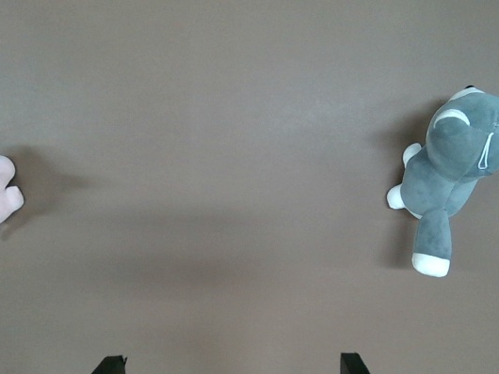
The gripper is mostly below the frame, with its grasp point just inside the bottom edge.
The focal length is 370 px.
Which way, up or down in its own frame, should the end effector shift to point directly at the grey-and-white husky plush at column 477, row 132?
up
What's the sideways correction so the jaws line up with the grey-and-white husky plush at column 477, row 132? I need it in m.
right by 0.289 metres
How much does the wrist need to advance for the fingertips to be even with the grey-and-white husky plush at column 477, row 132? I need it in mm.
303 millimetres
